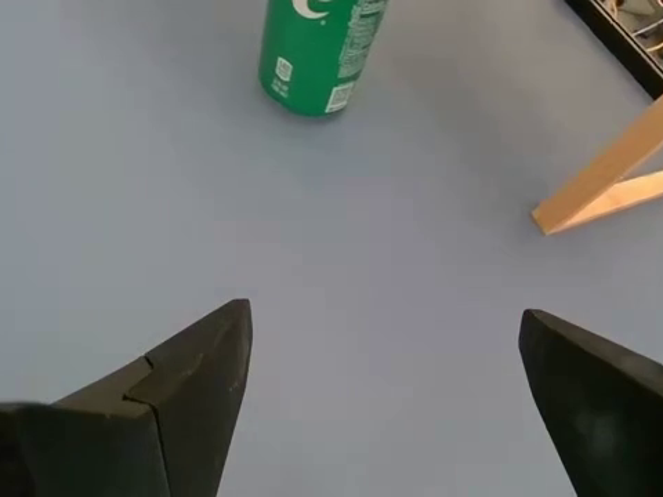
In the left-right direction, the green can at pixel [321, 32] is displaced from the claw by 2.8 centimetres left.
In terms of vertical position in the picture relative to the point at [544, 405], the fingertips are further up.
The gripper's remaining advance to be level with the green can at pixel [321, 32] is 18.6 centimetres.
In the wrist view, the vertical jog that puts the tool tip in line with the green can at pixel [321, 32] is 8.3 centimetres up.
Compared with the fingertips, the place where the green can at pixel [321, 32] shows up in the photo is higher.
